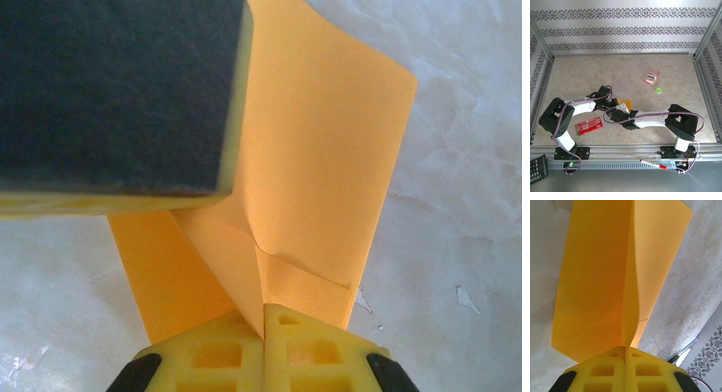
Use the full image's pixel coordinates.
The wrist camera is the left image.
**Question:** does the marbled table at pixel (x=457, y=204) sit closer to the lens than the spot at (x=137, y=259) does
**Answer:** No.

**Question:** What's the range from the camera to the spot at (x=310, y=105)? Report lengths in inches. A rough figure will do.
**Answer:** Around 5in.

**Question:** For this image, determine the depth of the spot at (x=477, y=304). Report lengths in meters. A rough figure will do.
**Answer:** Around 0.14m.

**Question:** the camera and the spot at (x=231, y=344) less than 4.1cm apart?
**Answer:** No.

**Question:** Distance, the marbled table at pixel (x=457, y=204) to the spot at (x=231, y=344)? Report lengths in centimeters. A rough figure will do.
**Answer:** Around 12cm.

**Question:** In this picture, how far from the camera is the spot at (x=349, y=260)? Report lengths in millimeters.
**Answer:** Around 124mm.

